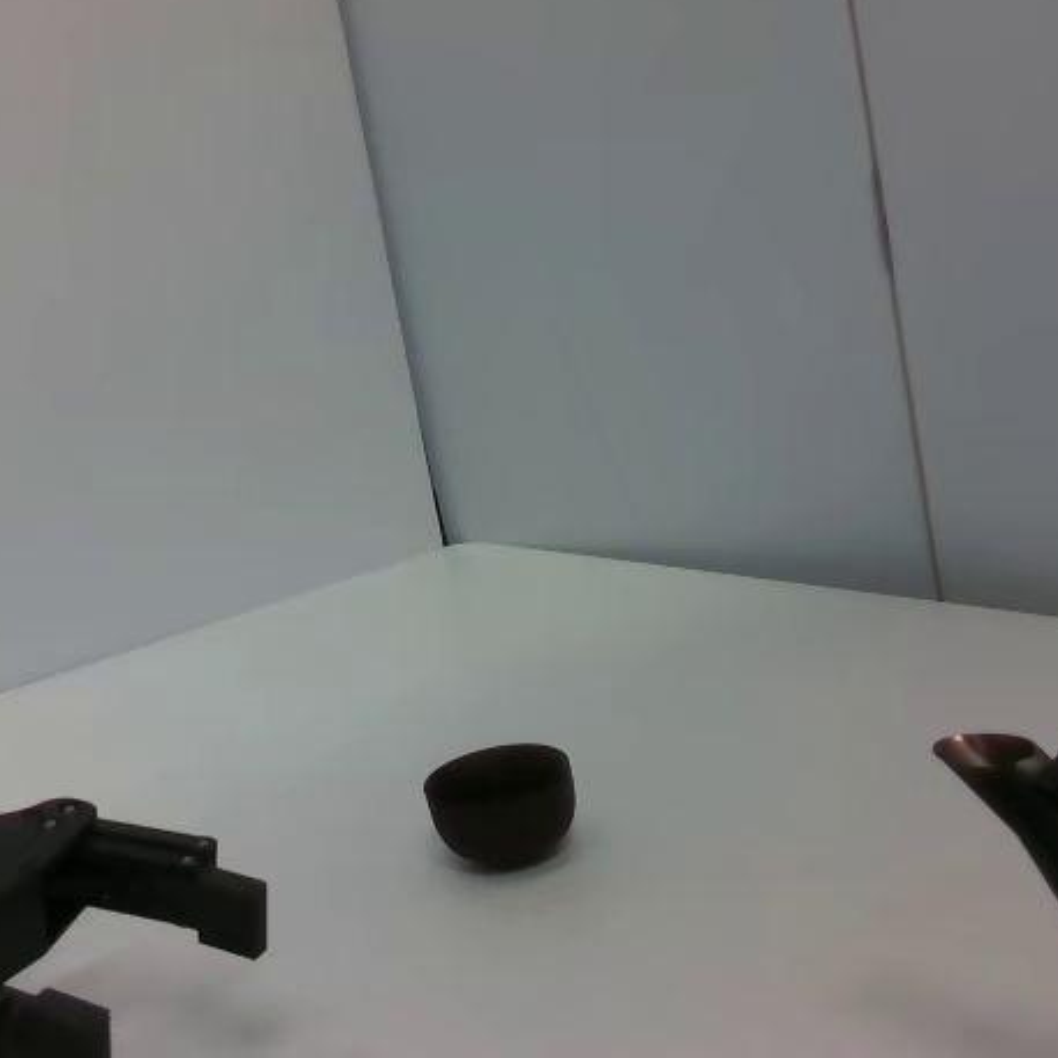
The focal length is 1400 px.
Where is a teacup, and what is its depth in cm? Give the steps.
Location: (503, 802)
Endpoints: (434, 826), (574, 791)
Apparent span = sqrt((574 - 434)^2 + (826 - 791)^2) = 144 px
Actual span: about 4.9 cm
Distance = focal length * actual span / apparent span = 1400 * 4.9 / 144 = 47.6 cm
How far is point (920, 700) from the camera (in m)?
0.56
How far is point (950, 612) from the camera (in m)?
0.66
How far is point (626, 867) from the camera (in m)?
0.46
